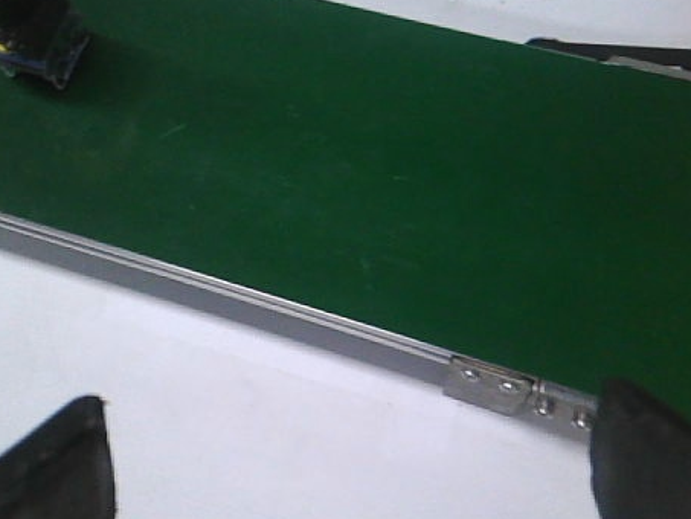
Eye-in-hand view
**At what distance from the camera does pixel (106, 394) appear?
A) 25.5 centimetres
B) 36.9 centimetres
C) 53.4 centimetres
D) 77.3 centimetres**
B

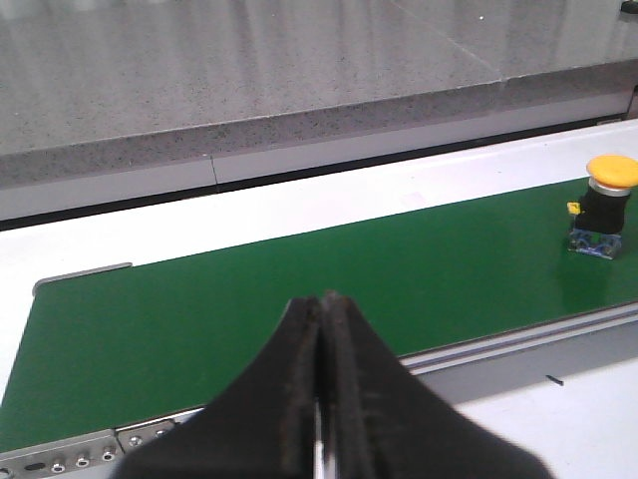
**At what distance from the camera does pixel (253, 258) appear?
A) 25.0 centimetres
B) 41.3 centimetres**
B

